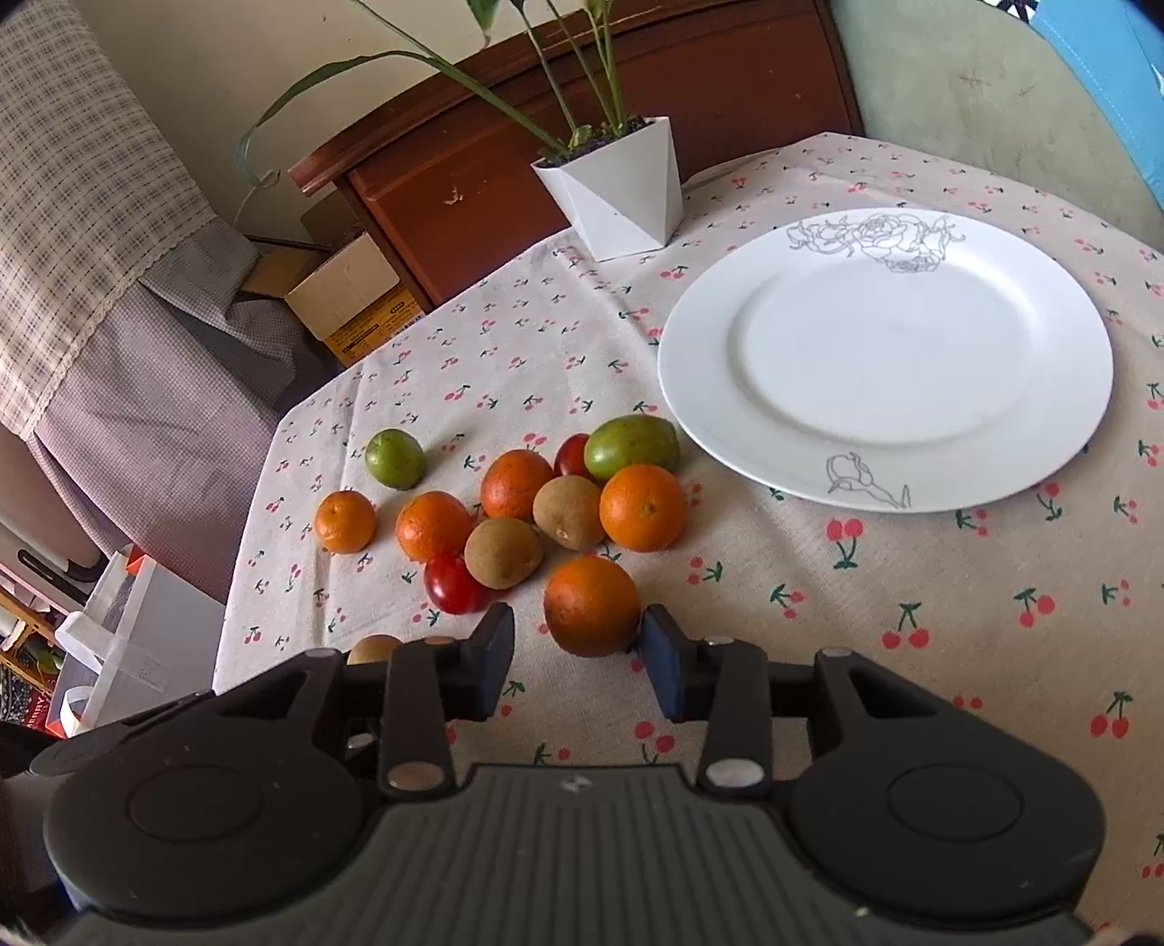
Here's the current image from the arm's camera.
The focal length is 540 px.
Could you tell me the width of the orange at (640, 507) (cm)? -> 2.8 cm
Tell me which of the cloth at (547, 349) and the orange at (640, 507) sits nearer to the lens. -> The orange
